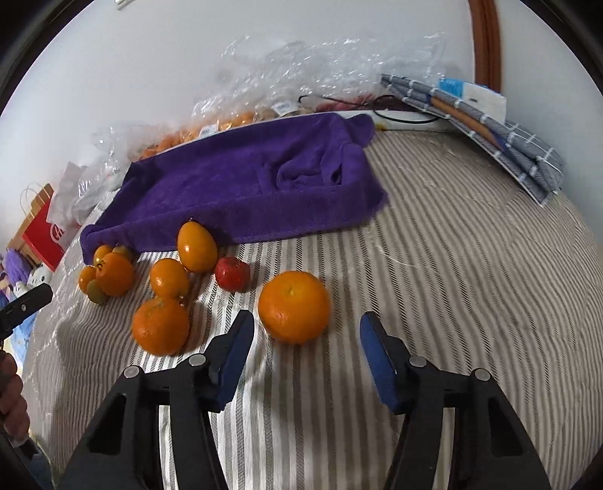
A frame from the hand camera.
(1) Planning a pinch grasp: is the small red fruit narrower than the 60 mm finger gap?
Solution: yes
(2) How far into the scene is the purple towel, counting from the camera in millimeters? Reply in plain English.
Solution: Approximately 243 mm.
